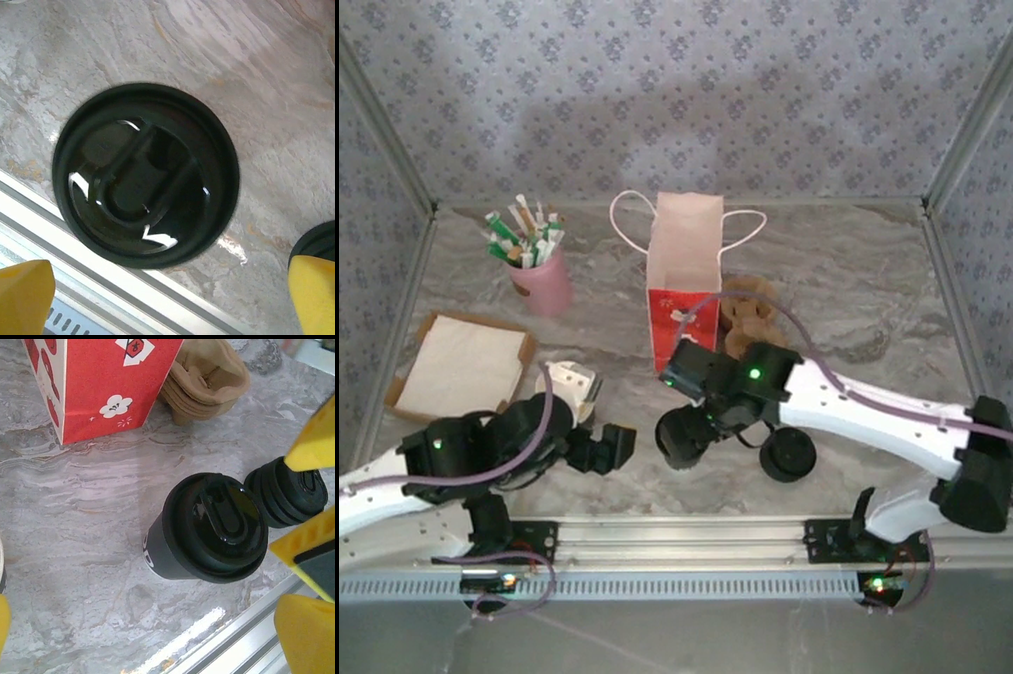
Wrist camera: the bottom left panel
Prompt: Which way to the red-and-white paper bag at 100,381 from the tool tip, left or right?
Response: Left, as far as I can tell.

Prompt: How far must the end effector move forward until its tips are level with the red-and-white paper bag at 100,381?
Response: 20 cm.

